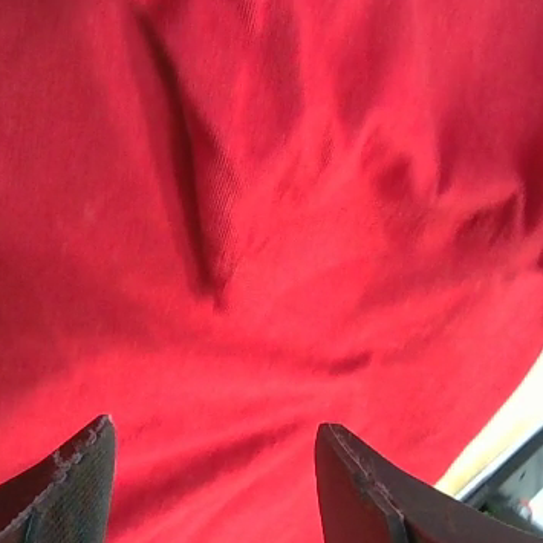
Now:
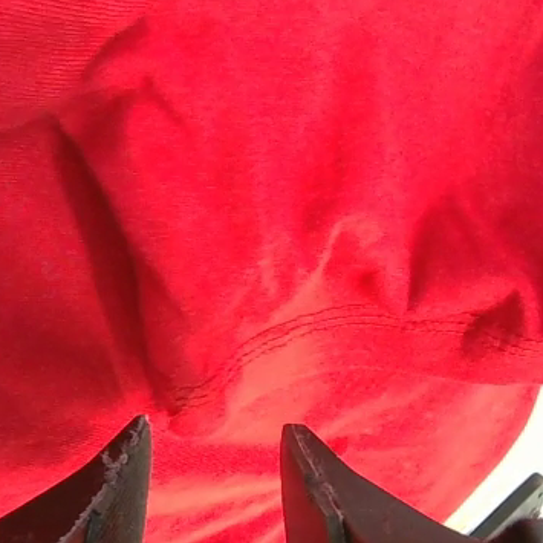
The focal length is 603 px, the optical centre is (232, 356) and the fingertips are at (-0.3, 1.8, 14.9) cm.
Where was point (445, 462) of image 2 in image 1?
[464, 382]
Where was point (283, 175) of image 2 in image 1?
[324, 53]
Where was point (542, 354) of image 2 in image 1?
[539, 246]
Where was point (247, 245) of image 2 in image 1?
[289, 124]
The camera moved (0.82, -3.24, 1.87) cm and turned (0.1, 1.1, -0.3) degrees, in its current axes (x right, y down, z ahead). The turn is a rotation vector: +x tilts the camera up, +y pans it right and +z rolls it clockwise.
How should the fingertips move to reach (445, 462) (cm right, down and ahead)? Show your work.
Match in image 1: (464, 382)
Lens distortion: small
Corrected for the turn = (464, 382) rotated by (-0.1, -1.1, 0.3) degrees = (451, 384)
Shift in y = 384 - 462 = -78 px
Pixels from centre = 384 - 356 = 28 px
Depth = (focal length * move down - pixels from centre * move ahead) / shift = (603 * (-3.24) - 28 * 1.87) / (-78) = (-1953.72 - 52.36) / (-78) = -2006.08 / (-78) = 25.7 cm
Right of the camera = (x - centre x) * depth / focal length = (445 - 232) * 25.7 / 603 = 9.1 cm
Down from the camera = (y - centre y) * depth / focal length = (462 - 356) * 25.7 / 603 = 4.5 cm
Offset = (right, down, depth) - fingertips = (9.1, 4.5, 25.7) - (-0.3, 1.8, 14.9) = (9.4, 2.7, 10.8) cm
Between the fingers? no
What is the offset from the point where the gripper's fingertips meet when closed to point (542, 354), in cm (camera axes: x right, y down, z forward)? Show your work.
Match in image 1: (539, 246)
Lens distortion: small
Corrected for the turn = (539, 246) rotated by (-0.1, -1.1, 0.3) degrees = (525, 250)
Shift in y = 250 - 354 = -104 px
Pixels from centre = 250 - 356 = -106 px
Depth = (focal length * move down - pixels from centre * move ahead) / shift = (603 * (-3.24) - (-106) * 1.87) / (-104) = (-1953.72 - (-198.22)) / (-104) = -1755.5 / (-104) = 16.9 cm
Right of the camera = (x - centre x) * depth / focal length = (542 - 232) * 16.9 / 603 = 8.7 cm
Down from the camera = (y - centre y) * depth / focal length = (354 - 356) * 16.9 / 603 = -0.1 cm
Offset = (right, down, depth) - fingertips = (8.7, -0.1, 16.9) - (-0.3, 1.8, 14.9) = (9.0, -1.9, 2.0) cm
Between the fingers? no
